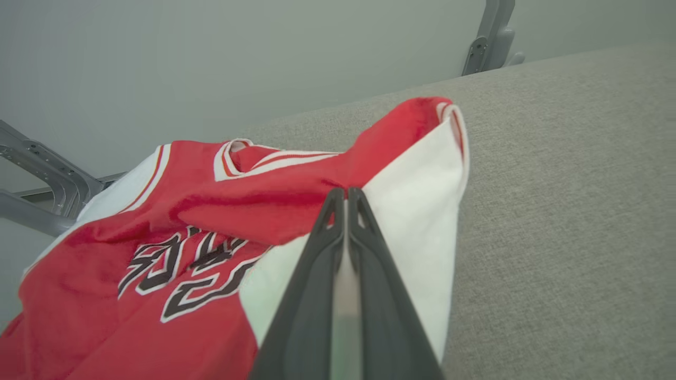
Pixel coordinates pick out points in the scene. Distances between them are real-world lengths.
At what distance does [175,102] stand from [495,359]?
0.520 metres

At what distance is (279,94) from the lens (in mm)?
469

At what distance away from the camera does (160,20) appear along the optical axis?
0.328 m

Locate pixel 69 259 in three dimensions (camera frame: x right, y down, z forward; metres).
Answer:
(-0.165, 0.049, 0.149)

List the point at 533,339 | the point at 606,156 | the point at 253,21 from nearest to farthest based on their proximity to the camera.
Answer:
the point at 533,339
the point at 606,156
the point at 253,21

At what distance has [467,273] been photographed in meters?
0.144

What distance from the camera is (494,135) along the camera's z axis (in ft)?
0.633

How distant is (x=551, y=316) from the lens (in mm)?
126

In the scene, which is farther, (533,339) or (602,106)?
(602,106)

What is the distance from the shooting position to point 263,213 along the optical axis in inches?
6.70

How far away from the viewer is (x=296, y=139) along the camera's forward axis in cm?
24.4

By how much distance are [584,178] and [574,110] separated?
0.069 m

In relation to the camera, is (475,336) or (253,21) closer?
(475,336)

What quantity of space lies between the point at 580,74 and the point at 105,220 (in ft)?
1.370

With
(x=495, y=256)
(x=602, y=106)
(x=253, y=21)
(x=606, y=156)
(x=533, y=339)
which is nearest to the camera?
(x=533, y=339)

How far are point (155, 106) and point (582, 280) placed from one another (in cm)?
56.2

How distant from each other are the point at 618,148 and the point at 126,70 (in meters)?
0.565

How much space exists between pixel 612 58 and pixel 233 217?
1.246ft

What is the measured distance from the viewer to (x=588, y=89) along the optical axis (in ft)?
0.697

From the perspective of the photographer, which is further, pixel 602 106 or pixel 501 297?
pixel 602 106

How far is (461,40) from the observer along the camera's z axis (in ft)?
1.520

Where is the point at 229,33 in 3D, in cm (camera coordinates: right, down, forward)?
(-15.6, -21.3, 36.5)

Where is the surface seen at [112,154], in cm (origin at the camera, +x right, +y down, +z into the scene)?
(-44.5, -5.2, 49.2)
